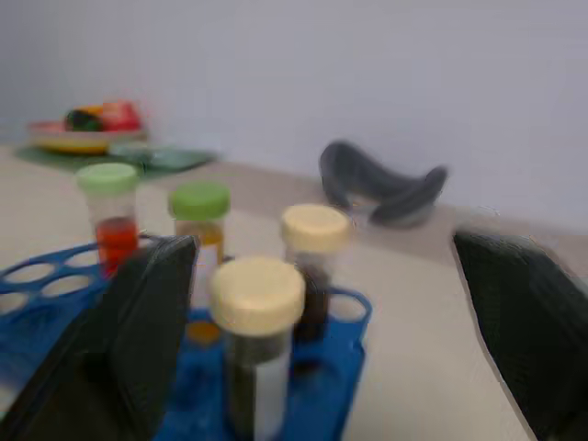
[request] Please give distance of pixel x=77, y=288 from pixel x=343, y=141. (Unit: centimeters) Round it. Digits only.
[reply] 41
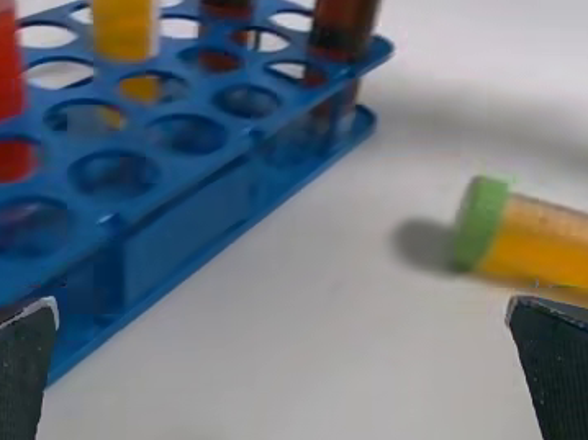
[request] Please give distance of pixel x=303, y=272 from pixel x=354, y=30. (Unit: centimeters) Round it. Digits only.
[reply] 11
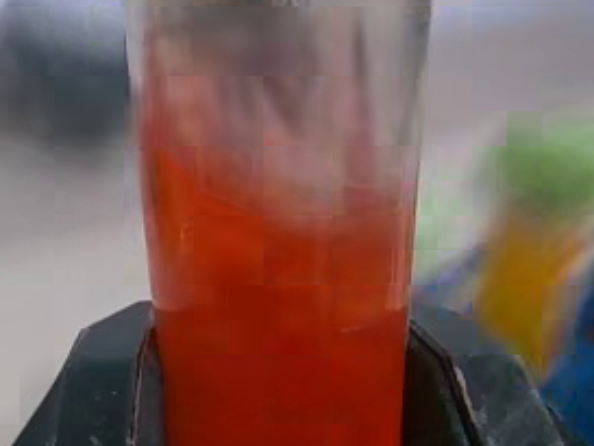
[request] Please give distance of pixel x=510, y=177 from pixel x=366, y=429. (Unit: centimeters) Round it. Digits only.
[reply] 17
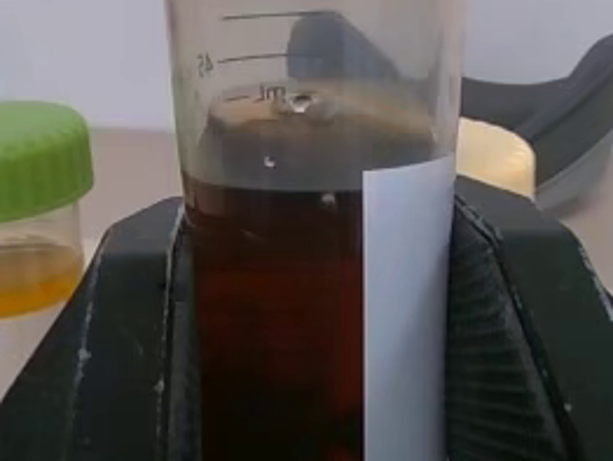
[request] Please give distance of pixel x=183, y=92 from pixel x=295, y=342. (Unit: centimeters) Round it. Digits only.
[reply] 2
